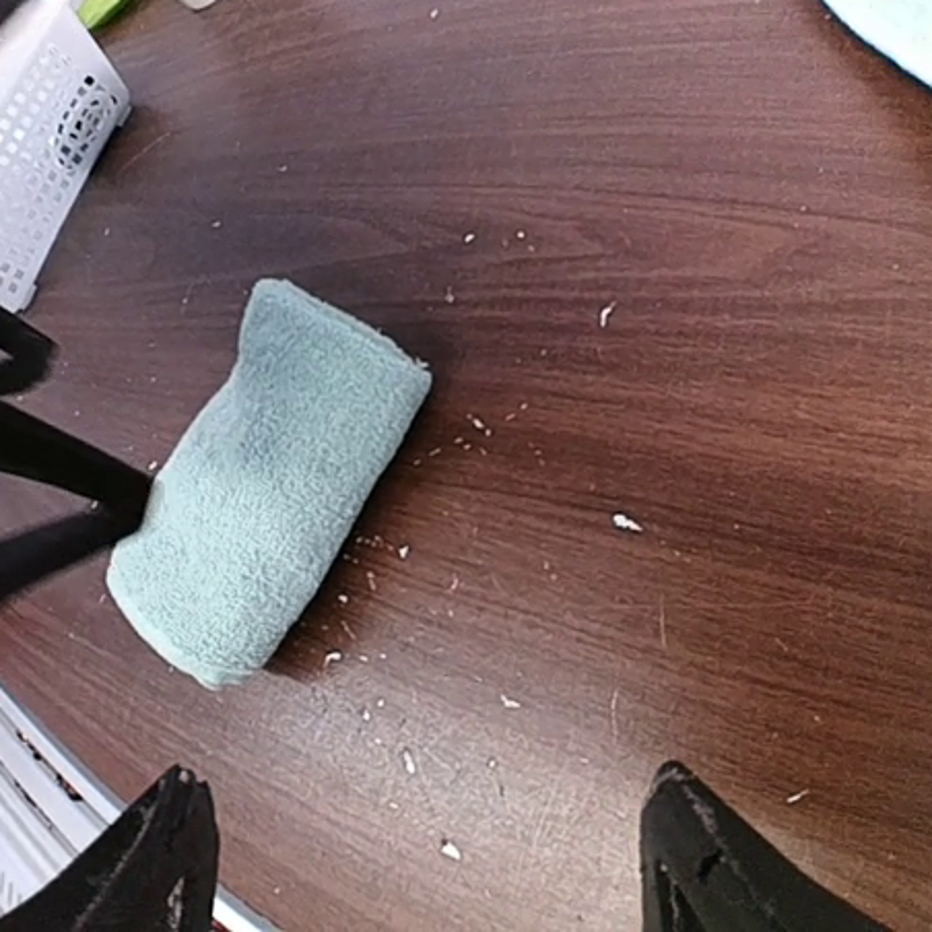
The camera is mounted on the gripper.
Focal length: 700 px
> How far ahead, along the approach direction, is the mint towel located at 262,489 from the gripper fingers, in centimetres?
13.4
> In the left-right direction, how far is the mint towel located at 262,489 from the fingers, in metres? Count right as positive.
-0.050
